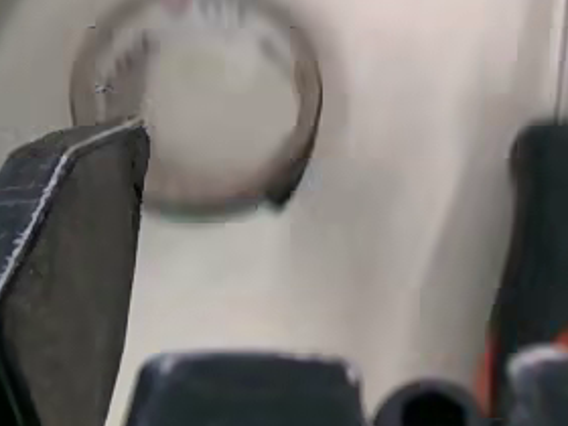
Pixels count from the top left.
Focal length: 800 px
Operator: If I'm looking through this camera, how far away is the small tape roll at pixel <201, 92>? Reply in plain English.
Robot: By my estimate, the small tape roll at pixel <201, 92> is 16.0 centimeters from the camera.
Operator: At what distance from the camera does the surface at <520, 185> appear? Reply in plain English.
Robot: The surface at <520, 185> sits 15.4 centimeters from the camera.
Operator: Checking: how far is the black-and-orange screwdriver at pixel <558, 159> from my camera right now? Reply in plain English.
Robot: The black-and-orange screwdriver at pixel <558, 159> appears at a camera distance of 15.3 centimeters.
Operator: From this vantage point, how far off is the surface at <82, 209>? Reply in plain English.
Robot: The distance between the lens and the surface at <82, 209> is 7.8 centimeters.
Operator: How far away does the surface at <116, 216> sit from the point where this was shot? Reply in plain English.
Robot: The picture puts the surface at <116, 216> at a depth of 9.2 centimeters.
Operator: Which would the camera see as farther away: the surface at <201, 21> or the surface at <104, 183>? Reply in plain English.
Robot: Of the pair the surface at <201, 21> and the surface at <104, 183>, the one farther out is the surface at <201, 21>.
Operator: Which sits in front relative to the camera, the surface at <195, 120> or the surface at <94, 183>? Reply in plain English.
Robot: In this photo, of the surface at <195, 120> and the surface at <94, 183>, the one closer to the camera is the surface at <94, 183>.
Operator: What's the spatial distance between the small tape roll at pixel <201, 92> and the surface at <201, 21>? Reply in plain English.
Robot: The small tape roll at pixel <201, 92> and the surface at <201, 21> are 1.6 centimeters apart.
